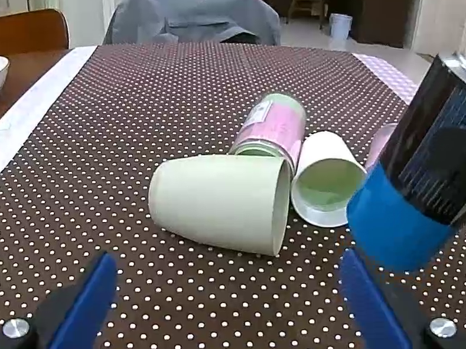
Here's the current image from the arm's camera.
<question>would the white cup at x=231, y=202 be more than 3.6 cm across
[A] No
[B] Yes</question>
<answer>[B]</answer>
<question>I'm curious how long the white cup at x=231, y=202 is.
[A] 42.9 cm
[B] 18.7 cm
[C] 28.3 cm
[D] 12.3 cm</question>
<answer>[D]</answer>
